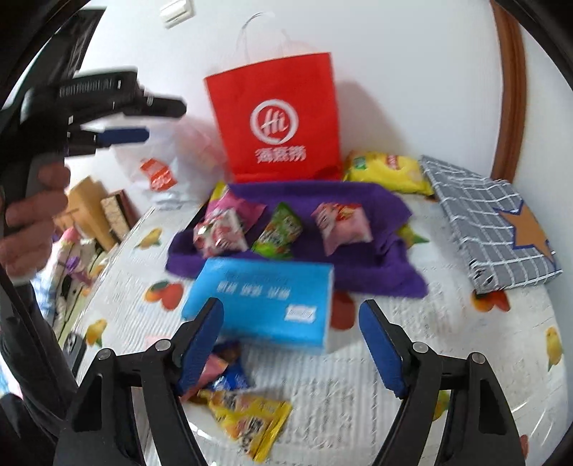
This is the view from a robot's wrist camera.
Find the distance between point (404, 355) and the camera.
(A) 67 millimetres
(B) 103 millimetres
(A)
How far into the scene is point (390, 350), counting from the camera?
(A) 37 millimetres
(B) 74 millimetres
(B)
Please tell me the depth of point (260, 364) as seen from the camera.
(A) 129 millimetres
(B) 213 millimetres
(B)
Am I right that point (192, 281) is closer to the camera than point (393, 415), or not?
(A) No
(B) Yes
(A)
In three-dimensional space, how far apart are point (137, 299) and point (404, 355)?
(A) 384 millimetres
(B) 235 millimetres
(A)
